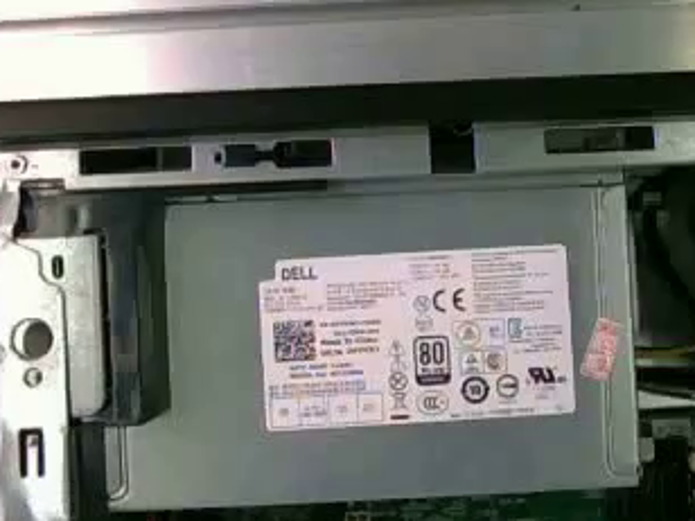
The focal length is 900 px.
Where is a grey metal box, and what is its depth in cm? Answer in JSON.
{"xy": [206, 454], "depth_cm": 22.1}
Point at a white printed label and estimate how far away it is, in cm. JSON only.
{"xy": [436, 334], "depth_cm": 22.3}
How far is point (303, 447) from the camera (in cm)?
22.1
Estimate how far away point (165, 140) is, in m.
0.213
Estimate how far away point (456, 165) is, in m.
0.215
